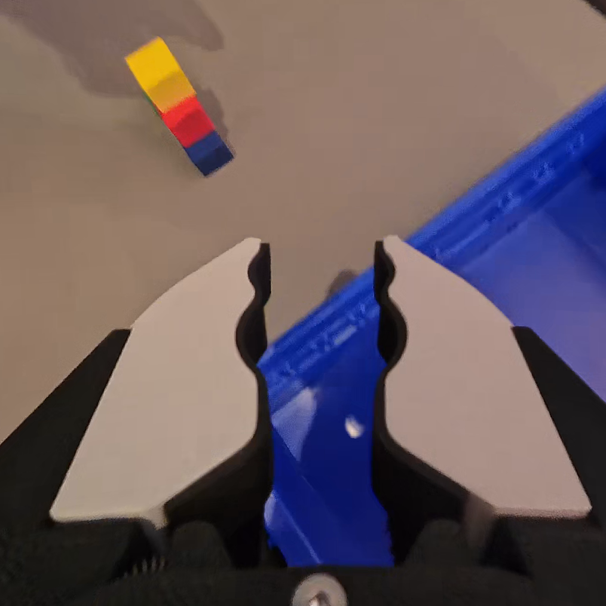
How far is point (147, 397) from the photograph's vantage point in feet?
0.271

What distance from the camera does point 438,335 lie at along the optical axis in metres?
0.092

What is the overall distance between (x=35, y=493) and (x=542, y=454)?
0.071m

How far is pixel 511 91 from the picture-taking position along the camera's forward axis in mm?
317

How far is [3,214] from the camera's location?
0.369 meters

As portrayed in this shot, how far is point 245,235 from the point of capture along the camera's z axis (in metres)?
0.334

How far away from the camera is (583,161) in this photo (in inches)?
10.88

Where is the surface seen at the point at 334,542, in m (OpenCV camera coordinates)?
(0.019, 0.131, 0.276)

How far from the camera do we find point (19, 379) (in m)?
0.346

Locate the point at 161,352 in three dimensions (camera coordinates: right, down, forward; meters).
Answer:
(-0.026, 0.008, 0.091)

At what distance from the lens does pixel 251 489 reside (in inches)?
3.03

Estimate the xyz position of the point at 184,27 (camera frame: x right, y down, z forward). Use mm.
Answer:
(-92, -219, 369)

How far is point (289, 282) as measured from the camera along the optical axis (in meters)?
0.324
